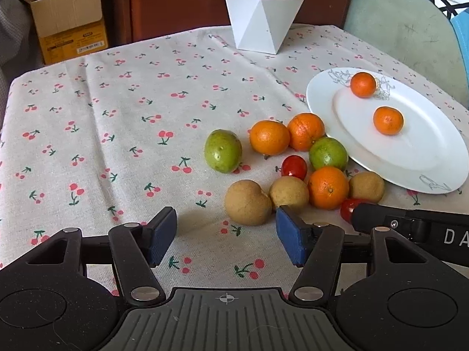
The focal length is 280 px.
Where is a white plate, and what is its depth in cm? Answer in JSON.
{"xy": [427, 159], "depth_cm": 22.9}
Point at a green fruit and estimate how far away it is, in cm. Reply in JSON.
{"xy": [223, 145], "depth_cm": 19.1}
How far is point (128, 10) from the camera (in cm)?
33.0
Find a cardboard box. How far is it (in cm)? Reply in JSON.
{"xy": [66, 4], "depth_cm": 36.1}
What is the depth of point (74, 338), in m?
0.040
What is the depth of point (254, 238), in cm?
16.5
